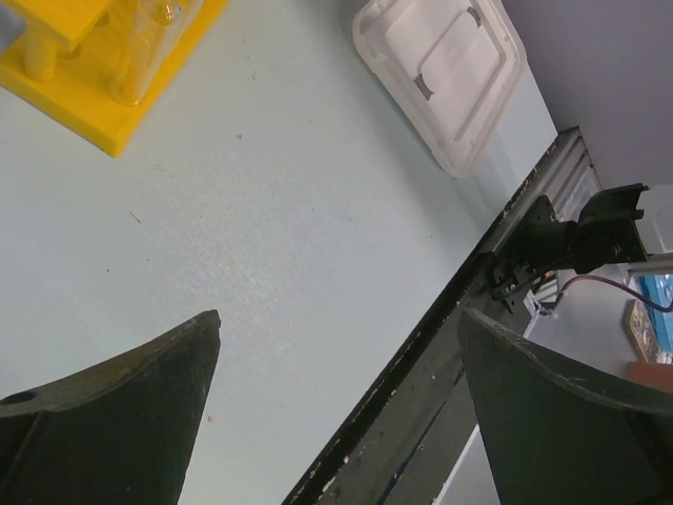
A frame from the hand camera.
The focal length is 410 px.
**Determine whether the spot at <448, 182> is positioned farther from the camera than the spot at <199, 144>.**
Yes.

**Determine whether the spot at <138, 180> is positioned farther from the camera than the spot at <46, 364>.**
Yes.

**What's the depth of the spot at <264, 256> in this frame? Reply in plain English.**
The camera is separated from the spot at <264, 256> by 33.2 cm.

**Tell me the distance from the viewpoint to the spot at <311, 472>. Reply in plain English.**
In camera coordinates, the spot at <311, 472> has a depth of 33.7 cm.

